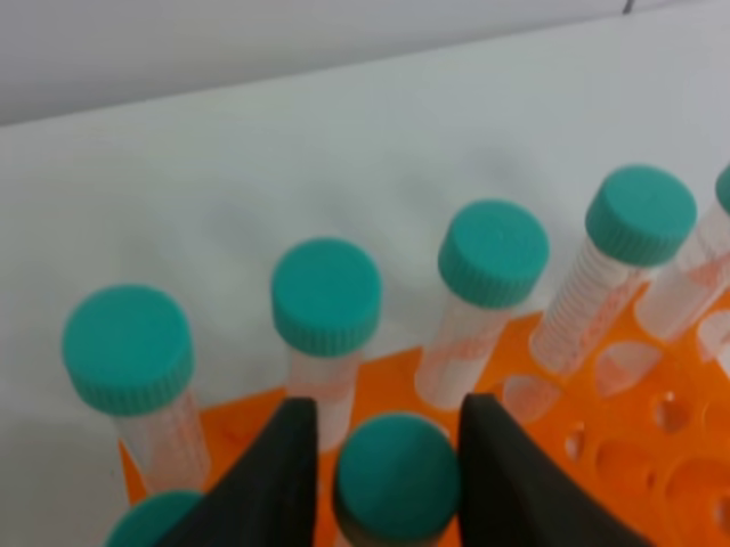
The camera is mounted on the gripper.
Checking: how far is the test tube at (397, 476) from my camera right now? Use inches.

4.1 in

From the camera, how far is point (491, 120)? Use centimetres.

32.6 cm

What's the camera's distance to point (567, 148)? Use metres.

0.321 m

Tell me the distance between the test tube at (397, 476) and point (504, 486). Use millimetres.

20 mm

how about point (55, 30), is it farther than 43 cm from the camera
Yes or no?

No

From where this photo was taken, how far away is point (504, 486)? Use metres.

0.091 m

